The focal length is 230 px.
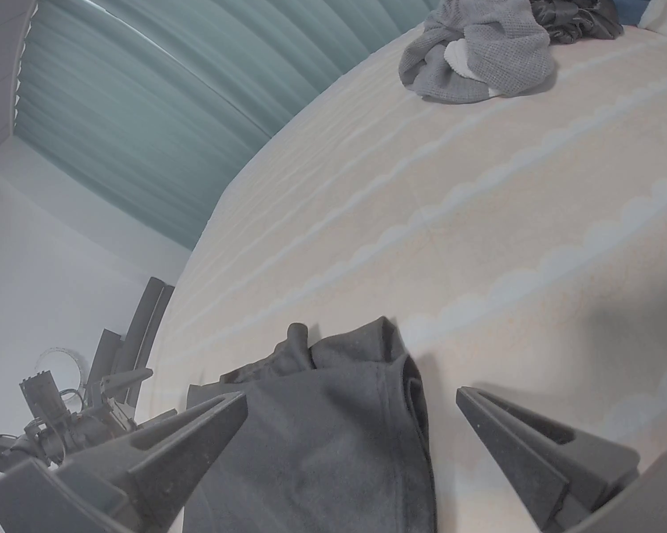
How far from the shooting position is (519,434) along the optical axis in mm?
45

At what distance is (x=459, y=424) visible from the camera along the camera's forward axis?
82mm

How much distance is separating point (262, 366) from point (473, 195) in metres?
0.21

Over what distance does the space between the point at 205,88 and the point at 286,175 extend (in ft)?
4.32

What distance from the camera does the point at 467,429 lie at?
7.8 cm

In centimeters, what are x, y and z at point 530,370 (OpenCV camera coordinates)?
(8.4, 4.3, 7.3)

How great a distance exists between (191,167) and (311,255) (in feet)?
6.11

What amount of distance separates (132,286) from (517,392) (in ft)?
9.15

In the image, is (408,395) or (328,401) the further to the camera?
(328,401)

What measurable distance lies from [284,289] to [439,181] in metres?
0.18

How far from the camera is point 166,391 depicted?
1.323 feet

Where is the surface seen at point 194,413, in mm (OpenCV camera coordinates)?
(-49, 50, 63)

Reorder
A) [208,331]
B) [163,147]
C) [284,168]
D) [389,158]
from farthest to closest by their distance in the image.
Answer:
[163,147], [284,168], [208,331], [389,158]

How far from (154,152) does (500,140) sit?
2111 mm

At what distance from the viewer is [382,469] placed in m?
0.08

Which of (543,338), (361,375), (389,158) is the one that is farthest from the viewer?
(389,158)

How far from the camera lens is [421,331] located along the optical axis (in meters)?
0.12

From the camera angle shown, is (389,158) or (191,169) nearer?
(389,158)

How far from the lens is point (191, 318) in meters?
0.47

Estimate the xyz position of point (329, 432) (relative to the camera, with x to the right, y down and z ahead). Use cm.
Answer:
(-0.3, 9.0, 10.8)

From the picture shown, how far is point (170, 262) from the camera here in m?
2.08

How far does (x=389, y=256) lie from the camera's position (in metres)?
0.16

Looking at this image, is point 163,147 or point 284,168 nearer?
point 284,168
